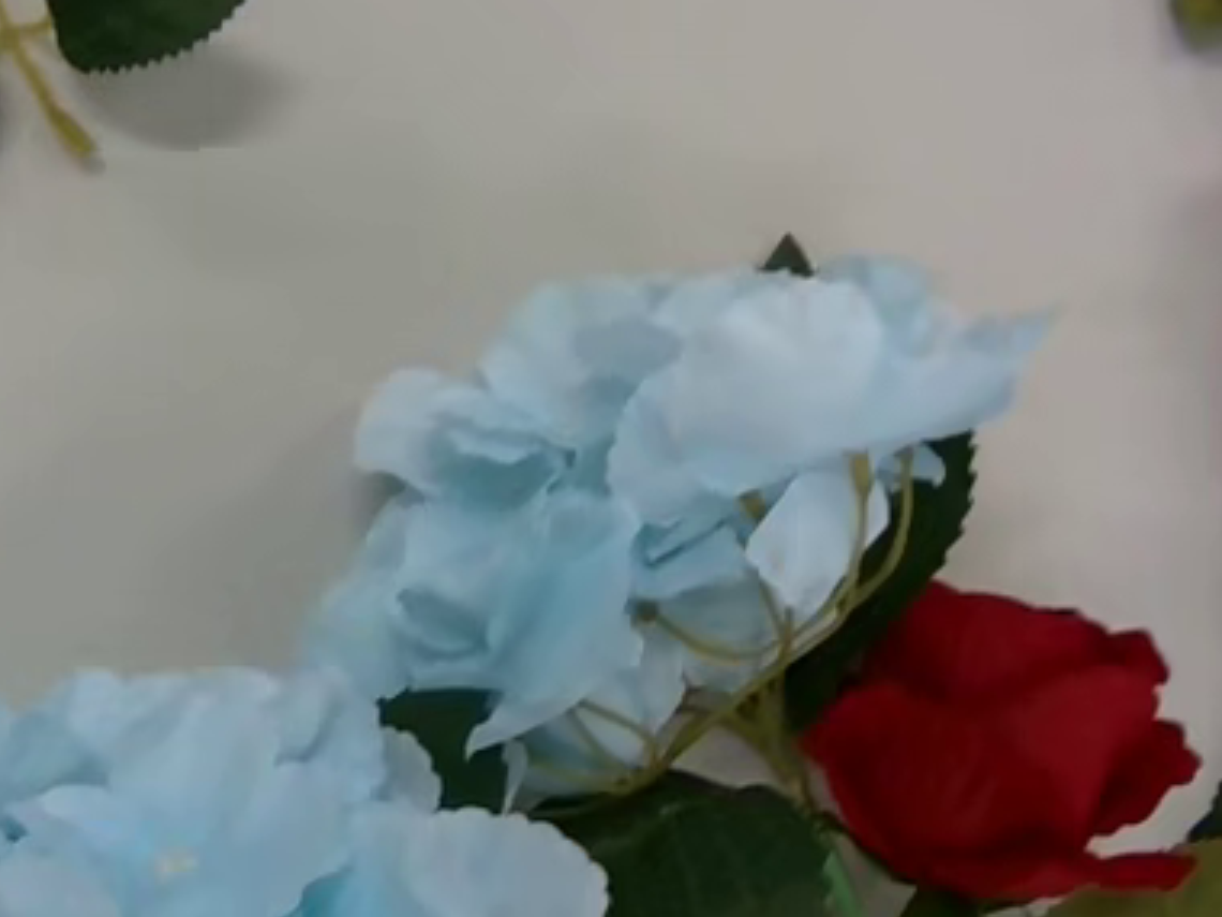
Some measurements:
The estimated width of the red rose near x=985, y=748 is 7.2 centimeters.
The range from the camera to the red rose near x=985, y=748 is 24.4 centimeters.
